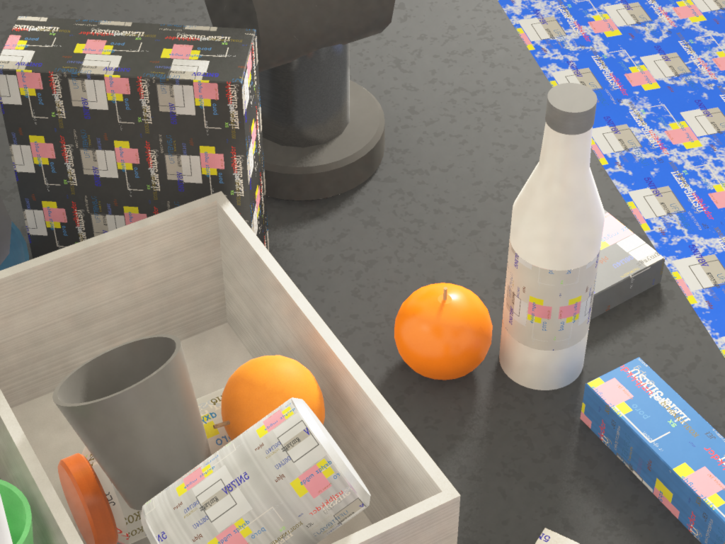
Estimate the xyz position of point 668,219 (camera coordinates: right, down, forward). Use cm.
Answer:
(51.9, -8.9, 252.4)

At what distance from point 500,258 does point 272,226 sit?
0.180m

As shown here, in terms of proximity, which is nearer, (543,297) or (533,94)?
(543,297)

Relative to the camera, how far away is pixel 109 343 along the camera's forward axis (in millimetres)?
1036

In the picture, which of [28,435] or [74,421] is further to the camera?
[28,435]

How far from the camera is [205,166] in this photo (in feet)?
3.315

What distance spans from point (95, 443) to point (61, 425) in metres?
0.182

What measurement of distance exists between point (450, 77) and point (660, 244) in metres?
1.246

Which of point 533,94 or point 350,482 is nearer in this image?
point 350,482

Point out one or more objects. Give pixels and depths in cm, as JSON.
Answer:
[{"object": "cup", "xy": [139, 417], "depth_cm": 82.9}]

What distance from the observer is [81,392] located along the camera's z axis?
88.0 cm

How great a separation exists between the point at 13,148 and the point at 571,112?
38.4 cm

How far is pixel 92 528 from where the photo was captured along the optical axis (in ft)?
2.941

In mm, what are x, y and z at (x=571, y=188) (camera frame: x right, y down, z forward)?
(131, -52, 932)

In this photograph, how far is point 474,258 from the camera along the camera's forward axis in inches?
44.86

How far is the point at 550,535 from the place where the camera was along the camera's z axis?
3.006 feet

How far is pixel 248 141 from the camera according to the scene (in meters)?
1.003

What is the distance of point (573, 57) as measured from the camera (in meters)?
2.865
